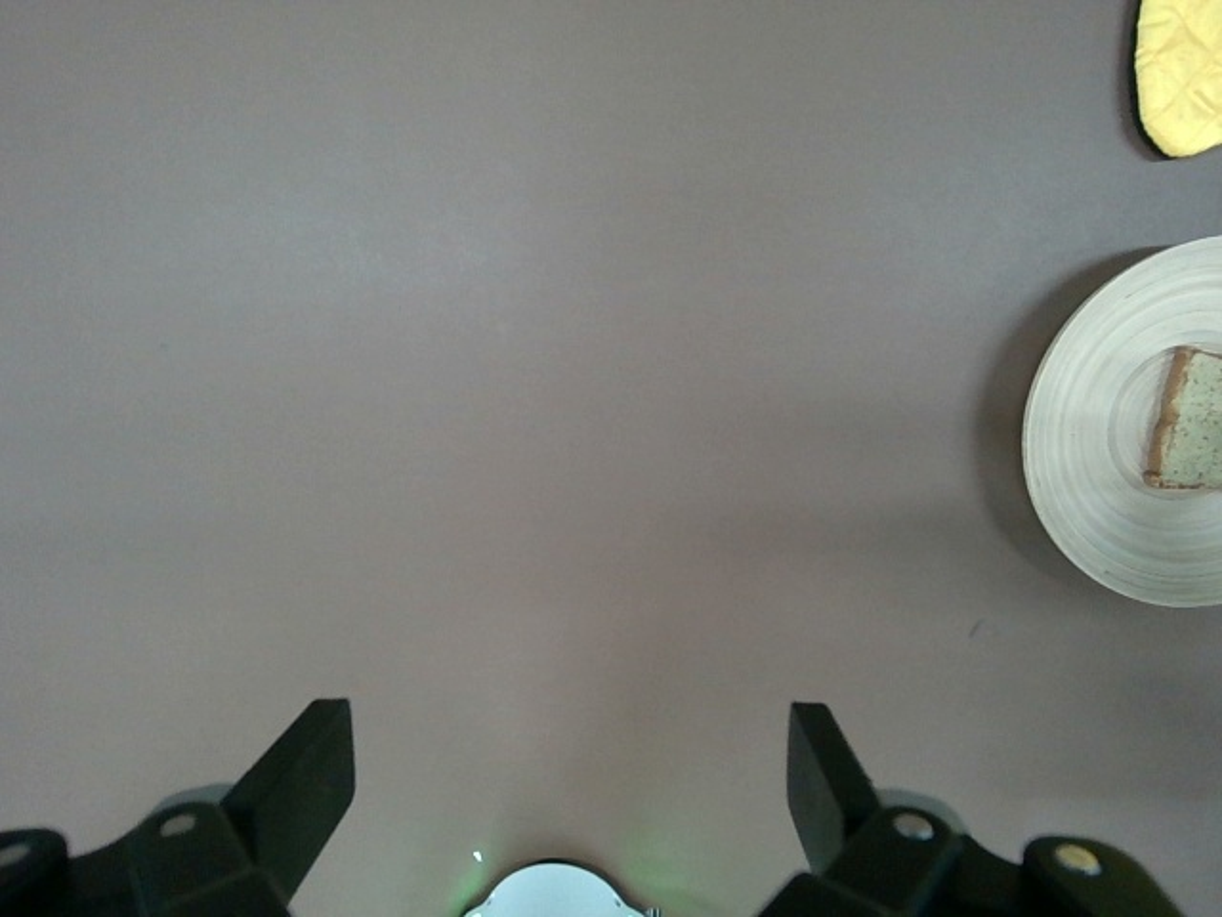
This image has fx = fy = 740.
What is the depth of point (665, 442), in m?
0.634
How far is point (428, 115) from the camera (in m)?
0.585
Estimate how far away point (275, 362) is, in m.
0.625
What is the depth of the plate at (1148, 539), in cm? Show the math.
Physical size ≈ 26.3 cm
Edges: (1121, 274), (1121, 593)
Apparent size = 593 - 274 = 319 px
Depth = focal length × physical size / apparent size = 740 × 26.3 / 319 = 61.0 cm
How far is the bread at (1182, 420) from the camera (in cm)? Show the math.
Physical size ≈ 11.7 cm
Edges: (1182, 348), (1182, 488)
Apparent size = 488 - 348 = 140 px
Depth = focal length × physical size / apparent size = 740 × 11.7 / 140 = 61.8 cm
